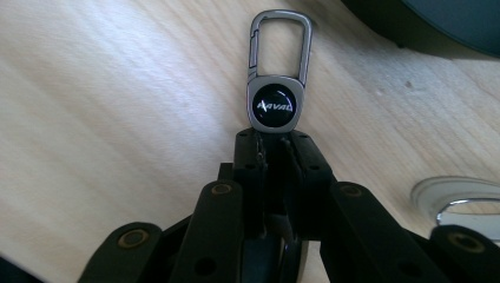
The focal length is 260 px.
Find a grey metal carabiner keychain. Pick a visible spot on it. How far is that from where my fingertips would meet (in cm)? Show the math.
Where the fingertips would meet: pixel (269, 156), depth ≈ 11.2 cm
Grey metal carabiner keychain: pixel (275, 91), depth ≈ 8.0 cm
Forward = object depth - fingertip depth = 8.0 - 11.2 = -3.2 cm
Right of the fingertips ≈ -0.1 cm
Down from the fingertips ≈ -2.2 cm
Total distance = √(forward² + right² + down²) = √((-3.2)² + (-0.1)² + (-2.2)²) = 3.9 cm
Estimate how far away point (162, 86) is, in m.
0.101
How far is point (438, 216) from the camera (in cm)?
10.0
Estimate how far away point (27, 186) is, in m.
0.117
